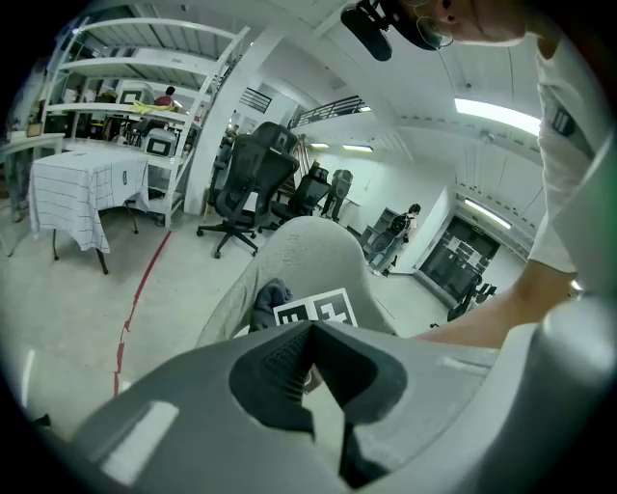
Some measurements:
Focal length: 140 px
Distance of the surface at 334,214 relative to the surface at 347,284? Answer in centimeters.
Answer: That's roughly 335.9 centimeters.
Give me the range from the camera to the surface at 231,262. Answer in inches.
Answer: The surface at 231,262 sits about 46.2 inches away.
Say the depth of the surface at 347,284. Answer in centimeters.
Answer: 40.6 centimeters, roughly.
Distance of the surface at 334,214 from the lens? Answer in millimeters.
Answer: The depth is 3581 millimeters.
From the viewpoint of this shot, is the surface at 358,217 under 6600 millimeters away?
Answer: yes
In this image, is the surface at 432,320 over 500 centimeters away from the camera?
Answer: no
